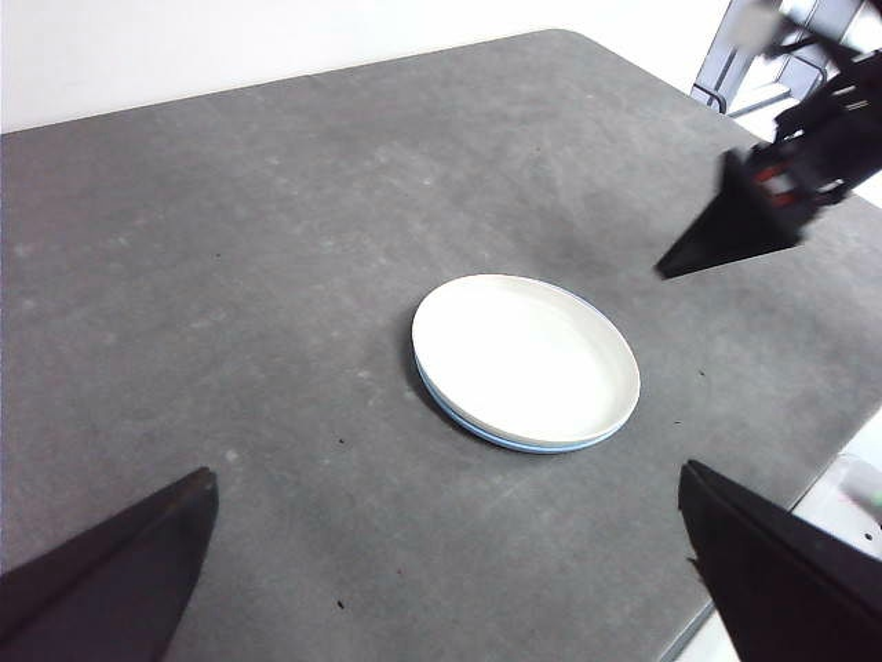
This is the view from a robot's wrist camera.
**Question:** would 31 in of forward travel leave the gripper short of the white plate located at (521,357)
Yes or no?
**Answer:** no

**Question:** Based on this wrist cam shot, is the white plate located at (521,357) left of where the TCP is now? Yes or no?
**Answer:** no

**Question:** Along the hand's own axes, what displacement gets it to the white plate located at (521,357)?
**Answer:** right: 2.5 in, down: 5.8 in, forward: 16.3 in

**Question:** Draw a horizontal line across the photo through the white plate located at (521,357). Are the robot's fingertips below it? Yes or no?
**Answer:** yes

